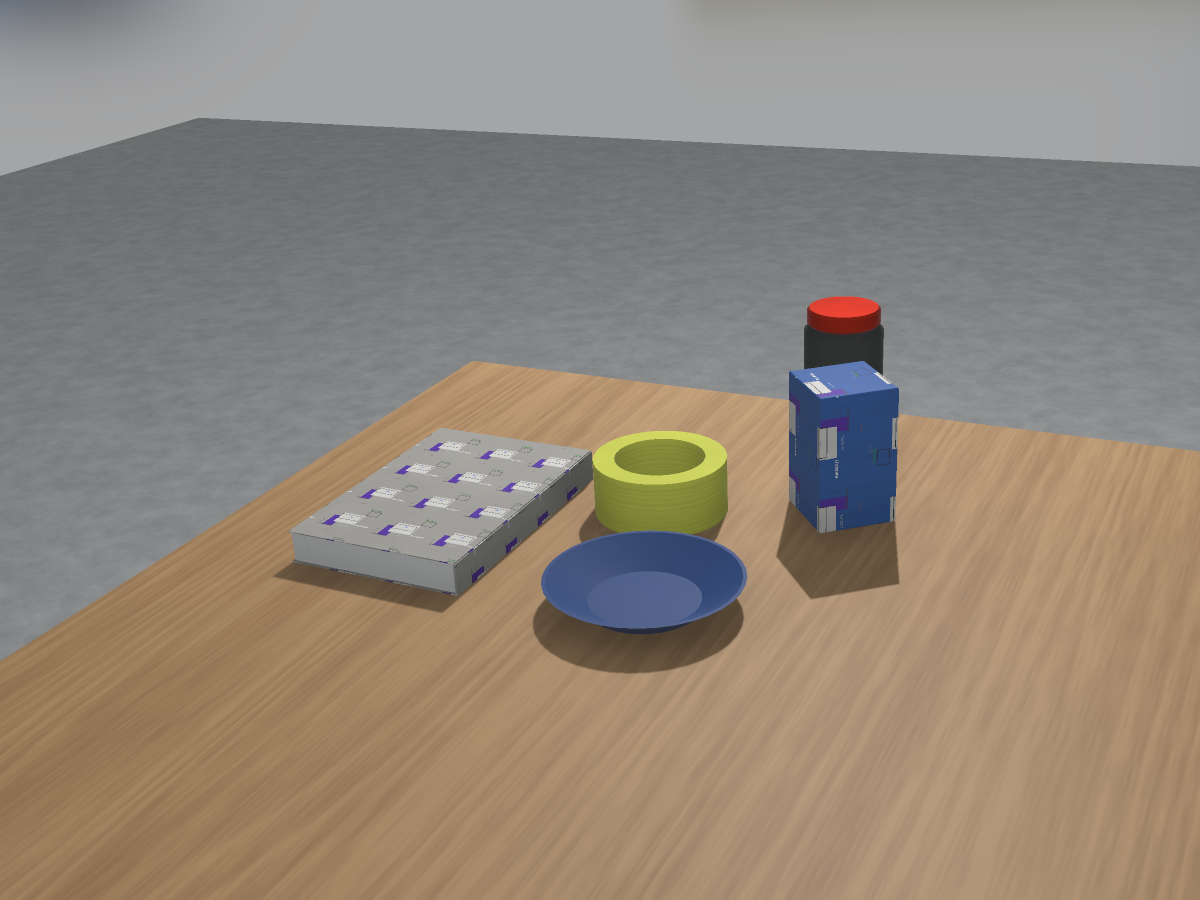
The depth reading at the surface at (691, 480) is 4 ft.
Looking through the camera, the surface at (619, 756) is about 3 ft away.
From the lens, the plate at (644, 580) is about 4 ft away.
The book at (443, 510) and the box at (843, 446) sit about 1 ft from each other.
